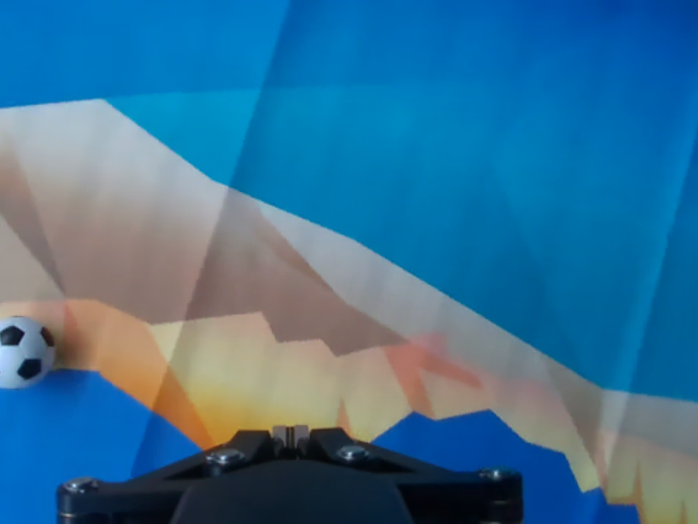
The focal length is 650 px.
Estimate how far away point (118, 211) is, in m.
0.346
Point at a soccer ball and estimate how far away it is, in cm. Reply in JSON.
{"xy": [15, 351], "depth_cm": 31.0}
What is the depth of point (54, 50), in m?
0.351
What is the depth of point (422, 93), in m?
0.349
